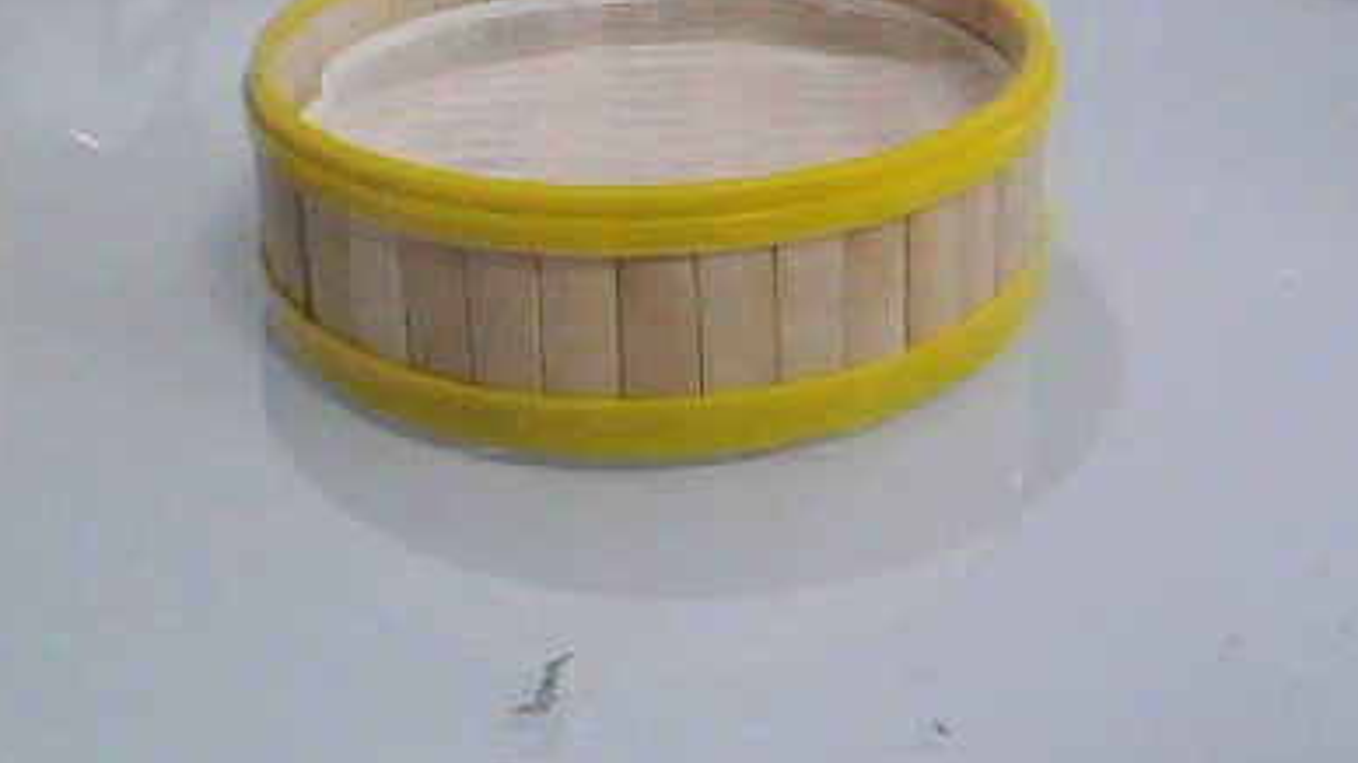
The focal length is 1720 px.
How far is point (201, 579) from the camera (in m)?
0.369
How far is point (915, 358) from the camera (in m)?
0.415
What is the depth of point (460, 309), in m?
0.394
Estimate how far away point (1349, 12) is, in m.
0.686
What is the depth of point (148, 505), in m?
0.394
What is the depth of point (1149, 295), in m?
0.477
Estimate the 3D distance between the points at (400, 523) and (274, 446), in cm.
4.8
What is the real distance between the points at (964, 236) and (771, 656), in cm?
11.7
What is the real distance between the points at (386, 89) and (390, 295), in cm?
13.3
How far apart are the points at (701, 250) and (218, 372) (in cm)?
14.5
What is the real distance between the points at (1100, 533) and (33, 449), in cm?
25.2
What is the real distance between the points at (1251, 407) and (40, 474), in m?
0.292
